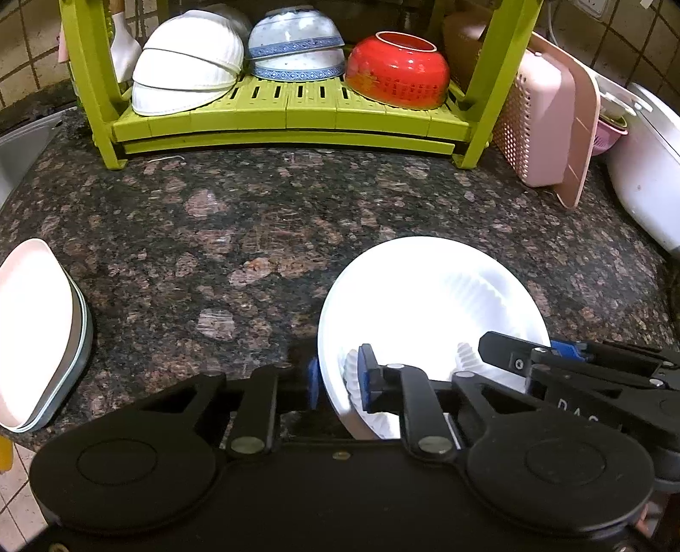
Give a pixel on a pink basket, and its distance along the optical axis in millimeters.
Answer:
[545, 126], 253 millimeters

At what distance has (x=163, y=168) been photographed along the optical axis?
0.291m

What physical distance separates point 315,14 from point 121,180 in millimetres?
289

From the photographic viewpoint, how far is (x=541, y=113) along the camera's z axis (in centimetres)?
24.2

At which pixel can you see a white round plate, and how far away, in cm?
(428, 298), 18.5 cm

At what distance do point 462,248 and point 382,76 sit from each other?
213 millimetres

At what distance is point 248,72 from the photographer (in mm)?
323

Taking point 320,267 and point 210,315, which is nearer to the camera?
point 210,315

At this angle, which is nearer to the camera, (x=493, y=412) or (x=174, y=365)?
(x=493, y=412)

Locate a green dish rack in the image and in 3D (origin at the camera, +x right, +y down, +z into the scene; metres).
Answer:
(289, 122), at (-0.050, -0.150, 0.285)

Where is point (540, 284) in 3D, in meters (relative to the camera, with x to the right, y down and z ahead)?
(0.188, 0.008, 0.258)

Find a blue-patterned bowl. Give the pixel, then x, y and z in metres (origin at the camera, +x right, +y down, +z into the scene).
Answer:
(296, 48), at (-0.049, -0.249, 0.284)

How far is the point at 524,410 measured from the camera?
7.1cm

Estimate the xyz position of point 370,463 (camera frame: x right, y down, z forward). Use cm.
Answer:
(0.6, 3.7, 5.6)

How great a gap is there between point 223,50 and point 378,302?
28.3 cm

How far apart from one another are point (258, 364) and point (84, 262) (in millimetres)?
192

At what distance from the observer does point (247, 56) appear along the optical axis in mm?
313

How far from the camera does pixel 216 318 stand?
20.9cm

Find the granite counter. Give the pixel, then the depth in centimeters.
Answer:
(255, 220), 26.1 centimeters

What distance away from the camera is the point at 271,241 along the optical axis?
251 mm

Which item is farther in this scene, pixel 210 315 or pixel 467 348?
pixel 210 315

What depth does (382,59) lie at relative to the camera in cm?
26.6

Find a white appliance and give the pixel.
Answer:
(648, 170)
